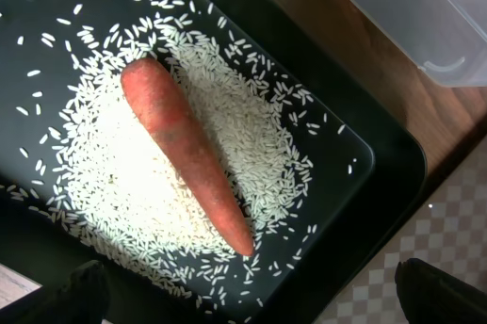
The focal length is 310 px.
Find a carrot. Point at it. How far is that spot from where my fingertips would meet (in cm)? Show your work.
Where the fingertips would meet: pixel (247, 276), depth ≈ 9.5 cm
Carrot: pixel (155, 97), depth ≈ 15.8 cm
Ahead = object depth - fingertip depth = 15.8 - 9.5 = 6.3 cm
Right of the fingertips ≈ -4.8 cm
Down from the fingertips ≈ -7.0 cm
Total distance = √(ahead² + right² + down²) = √(6.3² + (-4.8)² + (-7.0)²) = 10.6 cm
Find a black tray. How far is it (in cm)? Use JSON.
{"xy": [10, 234], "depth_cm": 16.5}
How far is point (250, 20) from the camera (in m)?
0.176
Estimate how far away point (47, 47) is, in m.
0.169
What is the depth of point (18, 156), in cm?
17.7
